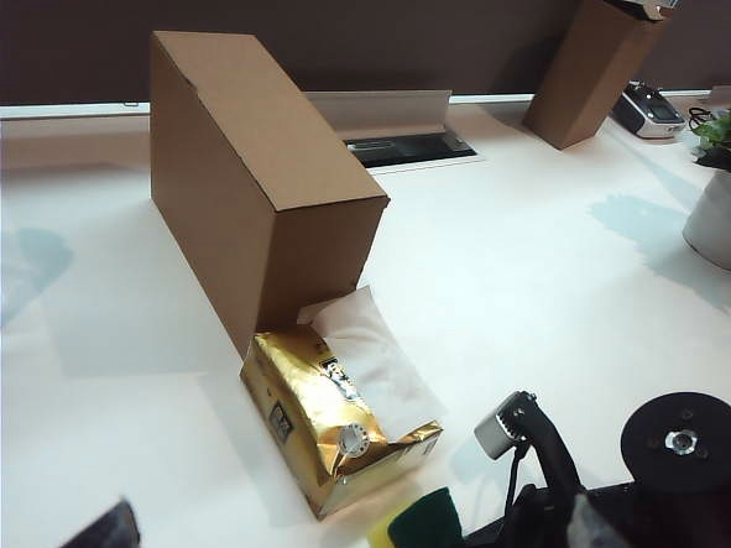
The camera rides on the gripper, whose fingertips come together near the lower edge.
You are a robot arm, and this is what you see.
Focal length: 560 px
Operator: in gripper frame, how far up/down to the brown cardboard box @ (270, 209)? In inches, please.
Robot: The TCP, moving up or down in the gripper's frame to center on the brown cardboard box @ (270, 209), needs to go 1.8 inches down.
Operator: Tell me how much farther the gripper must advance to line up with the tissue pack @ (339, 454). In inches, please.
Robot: Ignoring sideways offset, the tissue pack @ (339, 454) is ahead of the fingertips along the gripper's axis by 8.6 inches.
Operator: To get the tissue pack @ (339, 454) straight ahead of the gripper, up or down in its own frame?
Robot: In the gripper frame, the vertical direction toward the tissue pack @ (339, 454) is down.
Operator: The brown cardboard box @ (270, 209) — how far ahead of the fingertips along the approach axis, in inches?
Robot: The forward distance from the fingertips along the tool axis to the brown cardboard box @ (270, 209) is 11.0 inches.
